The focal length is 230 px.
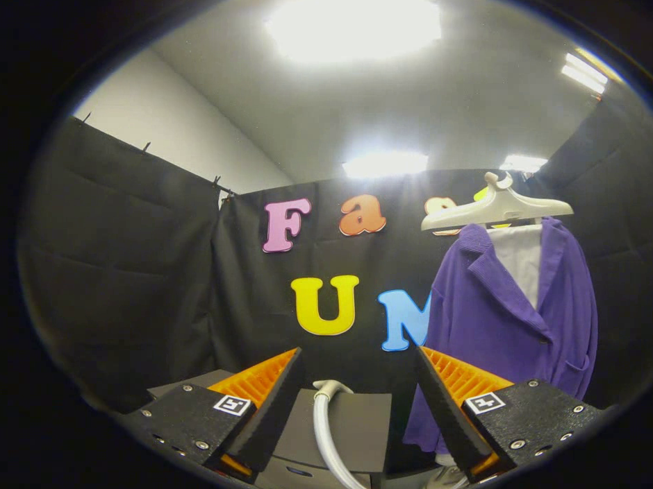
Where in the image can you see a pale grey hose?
(324, 425)

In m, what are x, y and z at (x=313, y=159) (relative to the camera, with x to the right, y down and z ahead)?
(-0.192, -1.231, 2.711)

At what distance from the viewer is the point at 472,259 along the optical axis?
0.340 m

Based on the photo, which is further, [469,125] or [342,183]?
[469,125]

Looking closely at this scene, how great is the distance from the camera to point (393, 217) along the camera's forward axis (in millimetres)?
1031

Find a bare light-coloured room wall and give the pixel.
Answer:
[171, 127]

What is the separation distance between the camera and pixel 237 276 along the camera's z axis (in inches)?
41.54

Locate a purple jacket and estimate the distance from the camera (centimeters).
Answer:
(505, 321), 28.2 centimeters

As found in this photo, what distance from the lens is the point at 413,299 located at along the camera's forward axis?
84.8 cm

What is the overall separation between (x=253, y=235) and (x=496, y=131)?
2807mm

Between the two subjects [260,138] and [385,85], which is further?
[260,138]

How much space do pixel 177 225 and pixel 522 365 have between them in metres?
1.349

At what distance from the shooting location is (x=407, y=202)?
1051 mm

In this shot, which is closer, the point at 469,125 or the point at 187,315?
the point at 187,315

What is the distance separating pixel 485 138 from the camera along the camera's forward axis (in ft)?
6.410

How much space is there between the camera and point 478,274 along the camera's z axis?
31.5cm

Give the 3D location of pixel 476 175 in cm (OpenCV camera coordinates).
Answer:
(84.5, -47.8, 104.6)

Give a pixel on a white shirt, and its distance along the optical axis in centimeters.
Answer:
(522,262), 30.8 centimeters

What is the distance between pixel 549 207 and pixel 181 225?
139.8 centimetres

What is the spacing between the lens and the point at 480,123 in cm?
171.5

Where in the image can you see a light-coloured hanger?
(498, 207)

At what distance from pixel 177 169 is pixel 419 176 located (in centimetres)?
130.7
